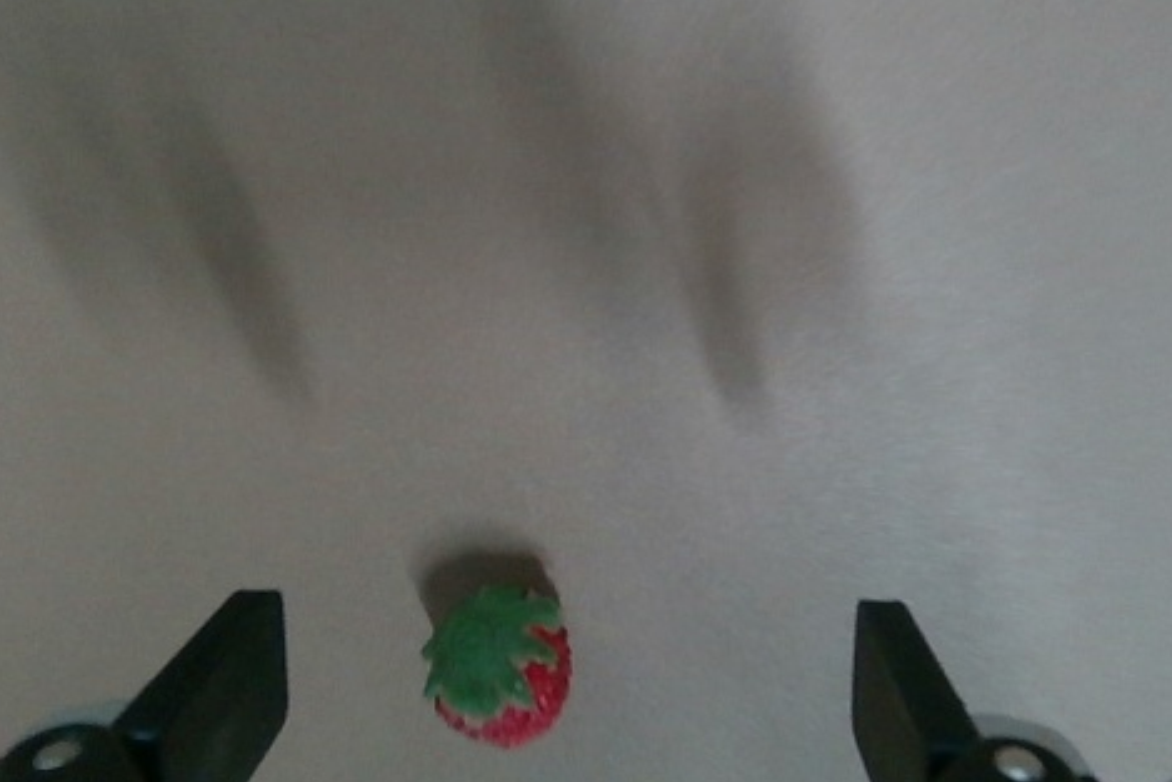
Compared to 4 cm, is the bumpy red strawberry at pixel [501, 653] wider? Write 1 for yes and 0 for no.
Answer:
0
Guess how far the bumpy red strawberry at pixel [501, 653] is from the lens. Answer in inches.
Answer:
7.6 in
